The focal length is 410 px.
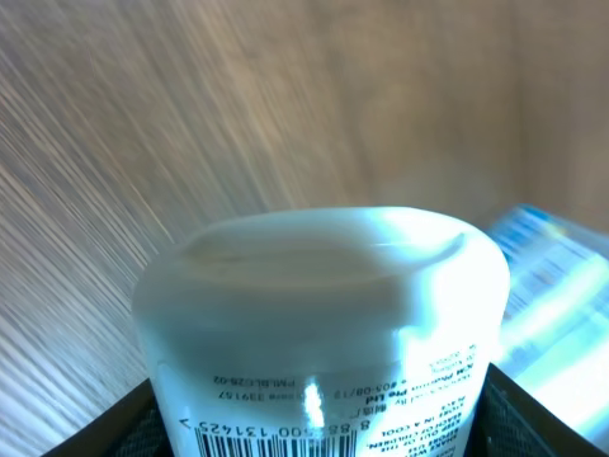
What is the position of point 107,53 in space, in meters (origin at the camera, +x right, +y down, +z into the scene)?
(-0.071, -0.063, 0.153)

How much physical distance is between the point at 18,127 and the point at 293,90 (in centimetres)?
10.5

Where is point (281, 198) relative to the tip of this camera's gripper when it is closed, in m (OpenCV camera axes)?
(-0.016, -0.049, 0.108)

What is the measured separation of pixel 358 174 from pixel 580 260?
0.120 m

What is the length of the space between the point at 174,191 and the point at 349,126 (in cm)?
8.6

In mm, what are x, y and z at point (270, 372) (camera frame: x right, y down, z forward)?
(-5, 22, 63)

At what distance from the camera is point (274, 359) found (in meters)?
0.063

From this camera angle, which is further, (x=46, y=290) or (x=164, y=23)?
(x=46, y=290)

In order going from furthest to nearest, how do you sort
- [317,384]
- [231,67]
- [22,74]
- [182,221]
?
[182,221]
[231,67]
[22,74]
[317,384]

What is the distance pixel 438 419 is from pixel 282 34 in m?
0.155

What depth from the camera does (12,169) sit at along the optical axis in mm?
158

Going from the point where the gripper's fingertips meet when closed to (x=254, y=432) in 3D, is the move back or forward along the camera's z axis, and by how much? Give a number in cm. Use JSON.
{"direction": "back", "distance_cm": 2.9}

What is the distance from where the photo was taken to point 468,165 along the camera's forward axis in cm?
23.7

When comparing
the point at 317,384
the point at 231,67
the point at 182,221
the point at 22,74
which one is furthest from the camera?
the point at 182,221

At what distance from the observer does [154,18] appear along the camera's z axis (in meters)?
0.153

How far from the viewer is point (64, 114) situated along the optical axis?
6.16 inches

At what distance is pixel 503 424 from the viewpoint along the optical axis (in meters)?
0.069

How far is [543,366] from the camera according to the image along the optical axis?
0.173 metres

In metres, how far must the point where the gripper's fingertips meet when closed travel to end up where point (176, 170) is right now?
0.119

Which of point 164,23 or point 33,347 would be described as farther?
point 33,347

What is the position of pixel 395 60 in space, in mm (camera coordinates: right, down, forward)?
(43, -80, 193)

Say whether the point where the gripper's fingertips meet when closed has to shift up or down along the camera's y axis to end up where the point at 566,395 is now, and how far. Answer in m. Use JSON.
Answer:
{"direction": "down", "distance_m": 0.040}

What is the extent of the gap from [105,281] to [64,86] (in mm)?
83

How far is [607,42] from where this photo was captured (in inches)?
9.27

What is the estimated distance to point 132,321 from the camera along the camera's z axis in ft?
0.661

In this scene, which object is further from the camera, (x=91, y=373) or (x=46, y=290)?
(x=91, y=373)
